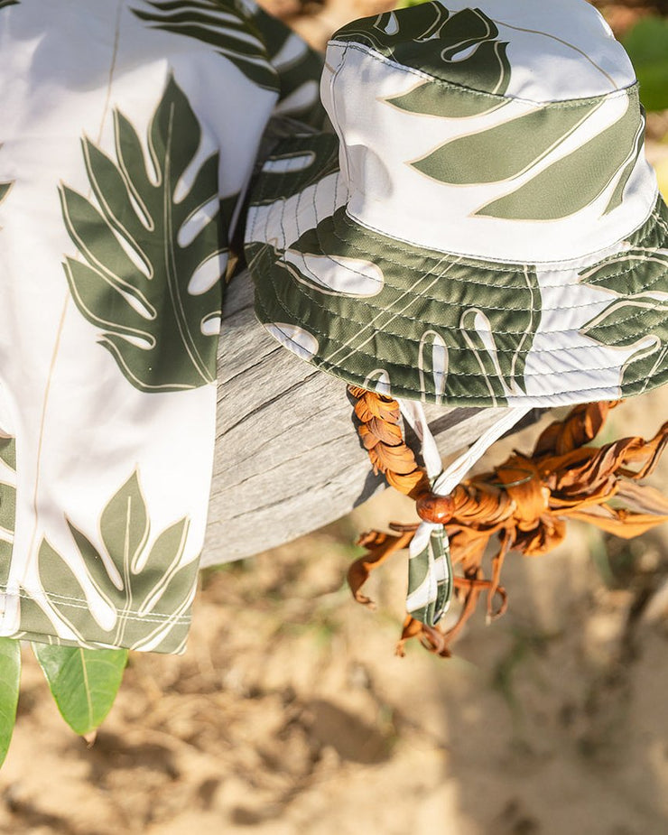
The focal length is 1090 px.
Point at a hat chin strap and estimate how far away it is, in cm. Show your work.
Position in the image: (433, 533)
Edge pixels: (421, 620), (505, 409)
Apparent size = √((505 - 421)² + (620 - 409)²) = 227 px
Real size ≈ 12.7 cm
Distance from the camera = focal length × real size / apparent size = 1090 × 12.7 / 227 = 61.0 cm
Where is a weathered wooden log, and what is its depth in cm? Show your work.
Position in the image: (289, 440)
Edge pixels: (218, 351), (354, 505)
Apparent size = √((354 - 218)² + (505 - 351)²) = 205 px
Real size ≈ 11.8 cm
Distance from the camera = focal length × real size / apparent size = 1090 × 11.8 / 205 = 62.7 cm
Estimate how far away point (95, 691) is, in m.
0.718
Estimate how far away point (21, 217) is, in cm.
56.7
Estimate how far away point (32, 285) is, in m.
0.563
